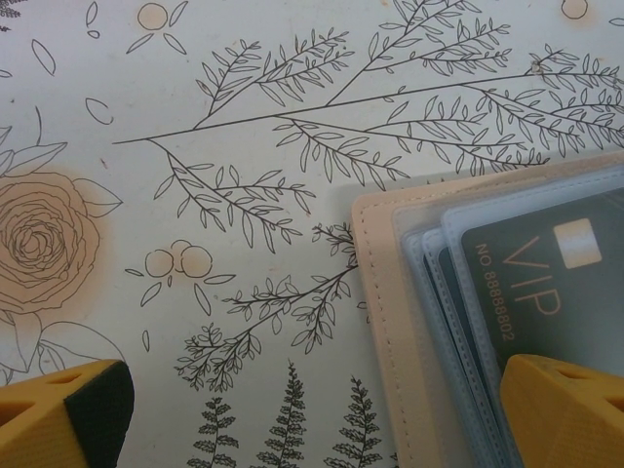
The sideways correction needed to align the end effector with the peach rose is 3 inches left.
The forward distance from the fingertips along the gripper's axis to the peach rose is 1 inch.
The TCP, moving up or down in the tool frame to center on the tan card holder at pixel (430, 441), needs to go 1 inch down.
Relative to the end effector, the tan card holder falls on the right.
